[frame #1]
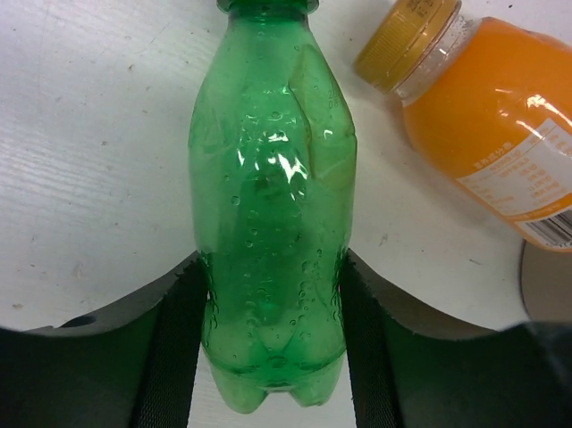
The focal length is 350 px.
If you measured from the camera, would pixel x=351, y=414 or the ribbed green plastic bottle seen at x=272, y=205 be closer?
The ribbed green plastic bottle seen at x=272, y=205
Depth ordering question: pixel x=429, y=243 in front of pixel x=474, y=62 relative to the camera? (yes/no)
No
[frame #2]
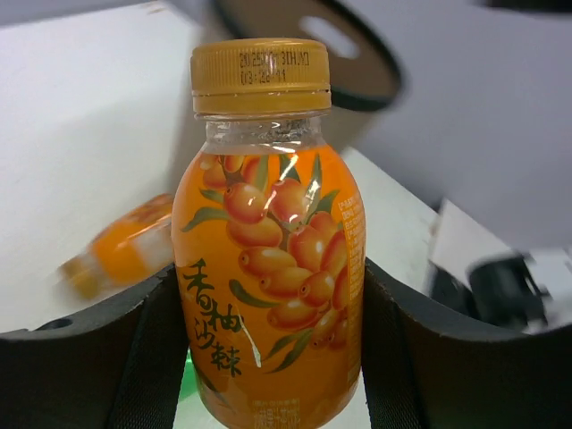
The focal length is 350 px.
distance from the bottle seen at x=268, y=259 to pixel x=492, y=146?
65.9 cm
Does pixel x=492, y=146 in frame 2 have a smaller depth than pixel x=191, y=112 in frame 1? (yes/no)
No
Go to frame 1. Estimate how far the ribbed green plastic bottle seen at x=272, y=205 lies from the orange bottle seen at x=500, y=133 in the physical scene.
8.1 cm
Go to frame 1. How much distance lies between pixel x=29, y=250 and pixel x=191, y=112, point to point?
8.7 cm
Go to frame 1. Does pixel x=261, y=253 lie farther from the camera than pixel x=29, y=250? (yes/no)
No
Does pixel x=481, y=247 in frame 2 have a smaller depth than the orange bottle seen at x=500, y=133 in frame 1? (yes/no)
No
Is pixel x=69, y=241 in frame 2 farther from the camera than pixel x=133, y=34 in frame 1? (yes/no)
Yes
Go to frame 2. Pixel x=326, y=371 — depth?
10.2 cm
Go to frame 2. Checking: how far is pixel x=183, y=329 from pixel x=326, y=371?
5.2 cm
